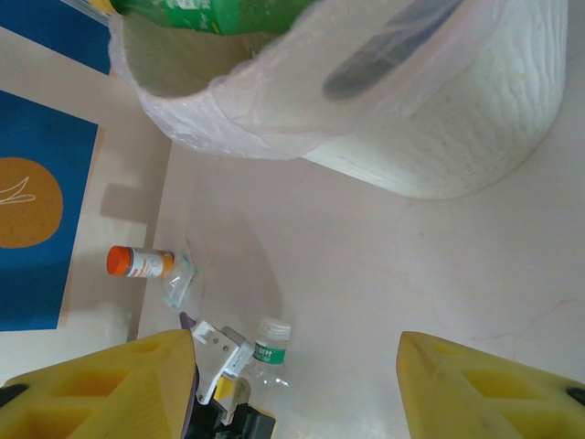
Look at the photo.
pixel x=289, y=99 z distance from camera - 149 millimeters.
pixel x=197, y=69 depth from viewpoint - 287 millimeters.
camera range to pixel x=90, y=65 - 720 millimeters.
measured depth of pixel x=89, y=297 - 728 millimeters.
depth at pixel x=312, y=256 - 477 millimeters.
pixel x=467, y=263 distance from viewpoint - 352 millimeters.
